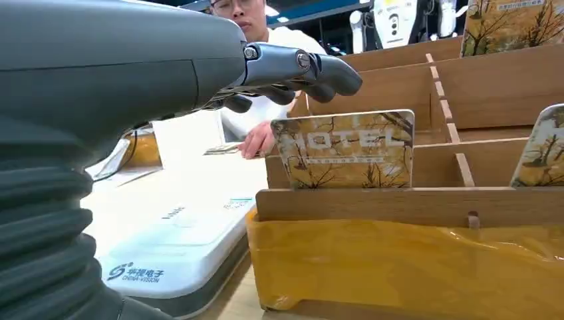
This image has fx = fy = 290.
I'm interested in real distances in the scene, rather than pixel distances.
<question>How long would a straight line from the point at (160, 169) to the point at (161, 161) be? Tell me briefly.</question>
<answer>Approximately 0.019m.</answer>
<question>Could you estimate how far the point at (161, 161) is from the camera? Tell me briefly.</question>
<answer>Approximately 0.561m.</answer>
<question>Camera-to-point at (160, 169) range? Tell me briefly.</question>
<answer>Around 0.572m.</answer>
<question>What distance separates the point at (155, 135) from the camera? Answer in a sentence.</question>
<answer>It's 0.552m away.</answer>
